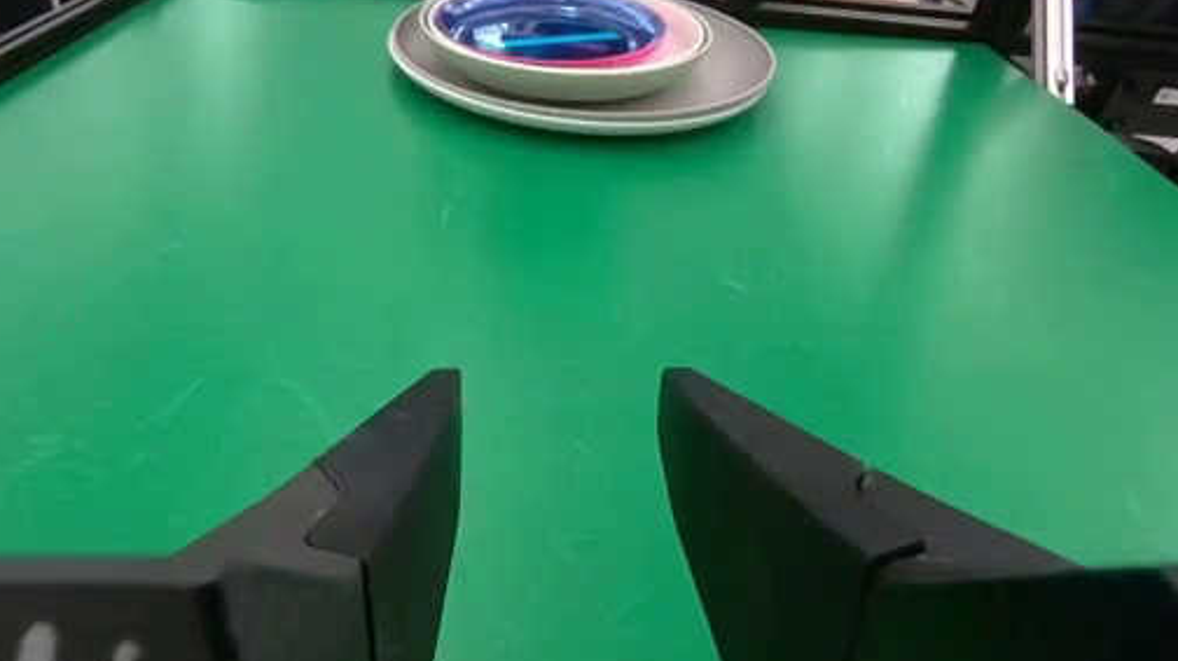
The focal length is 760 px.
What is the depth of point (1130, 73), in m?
0.648
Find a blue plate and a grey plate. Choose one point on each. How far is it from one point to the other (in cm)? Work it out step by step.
Blue plate: at (536, 22), depth ≈ 52.4 cm
Grey plate: at (728, 80), depth ≈ 50.6 cm
Difference across the image ≈ 13.5 cm
Depth difference = 52.4 − 50.6 = 1.8 cm
Straight-line distance = √(difference across the image² + depth difference²) = √(13.5² + 1.8²) = 13.6 cm
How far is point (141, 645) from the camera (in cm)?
3.5
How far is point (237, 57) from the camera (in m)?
0.532
